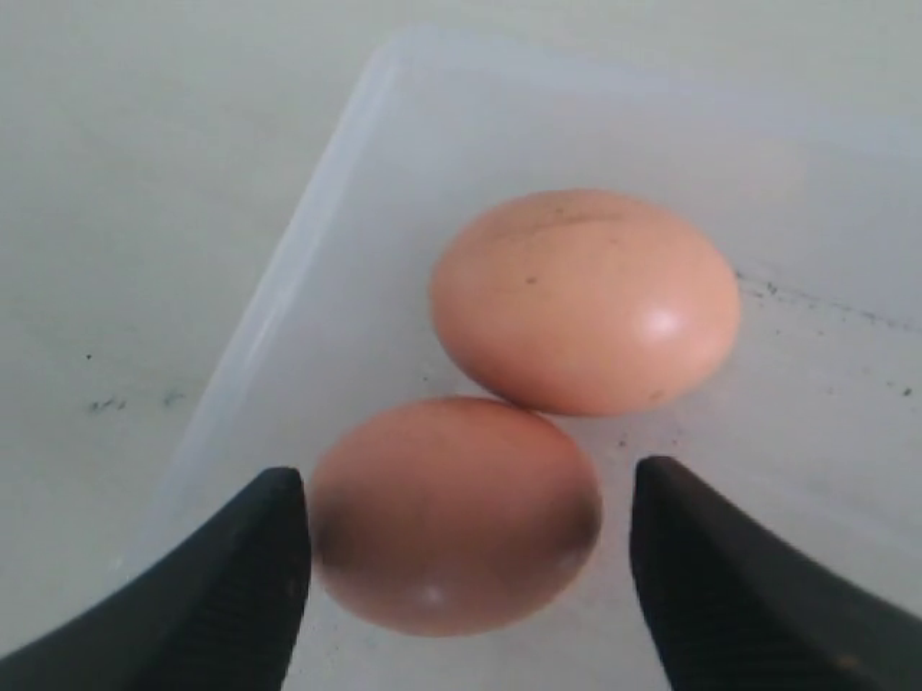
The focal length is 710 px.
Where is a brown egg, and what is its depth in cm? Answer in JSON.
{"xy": [455, 507], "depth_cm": 11.7}
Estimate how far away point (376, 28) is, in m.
0.215
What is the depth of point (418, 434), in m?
0.127
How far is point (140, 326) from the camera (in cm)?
21.7
